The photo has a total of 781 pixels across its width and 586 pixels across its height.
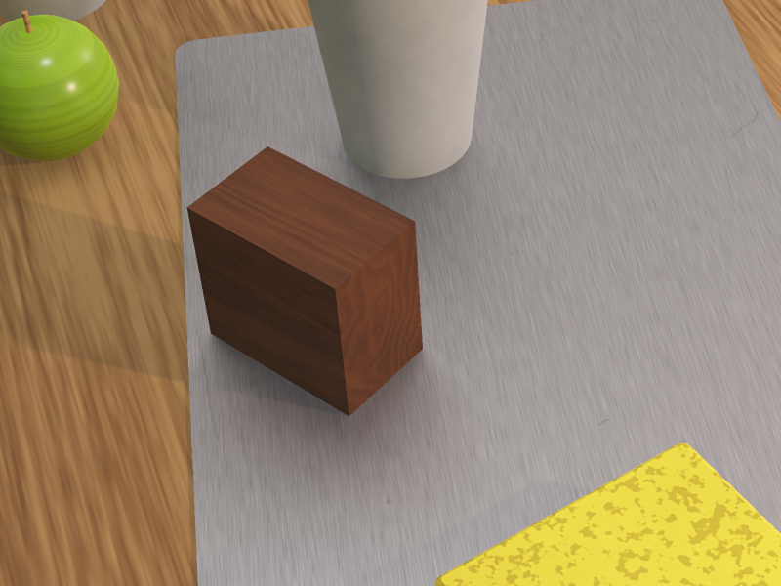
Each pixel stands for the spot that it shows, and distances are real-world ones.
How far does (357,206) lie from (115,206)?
0.154m

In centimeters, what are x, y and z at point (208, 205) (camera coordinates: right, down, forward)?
(-6.7, -3.2, 60.0)

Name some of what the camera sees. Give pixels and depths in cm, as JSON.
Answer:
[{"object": "block", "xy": [308, 277], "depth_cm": 57.2}]

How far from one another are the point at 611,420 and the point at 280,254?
0.136m

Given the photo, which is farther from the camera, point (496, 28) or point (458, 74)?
point (496, 28)

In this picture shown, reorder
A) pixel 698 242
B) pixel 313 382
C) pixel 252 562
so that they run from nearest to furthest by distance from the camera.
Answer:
pixel 252 562 → pixel 313 382 → pixel 698 242

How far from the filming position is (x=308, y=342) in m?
0.598

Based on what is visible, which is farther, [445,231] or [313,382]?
[445,231]

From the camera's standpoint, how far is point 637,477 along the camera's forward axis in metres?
0.536

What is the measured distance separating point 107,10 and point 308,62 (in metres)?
0.115

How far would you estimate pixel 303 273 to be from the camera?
57.3cm

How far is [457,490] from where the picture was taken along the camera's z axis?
58.2 cm

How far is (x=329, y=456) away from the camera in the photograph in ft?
1.958

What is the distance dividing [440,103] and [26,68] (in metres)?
0.175

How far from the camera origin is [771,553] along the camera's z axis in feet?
1.677

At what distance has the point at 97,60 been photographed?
0.704 metres

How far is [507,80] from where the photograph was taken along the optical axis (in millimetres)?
753

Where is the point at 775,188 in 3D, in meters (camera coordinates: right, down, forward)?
(0.162, -0.044, 0.689)
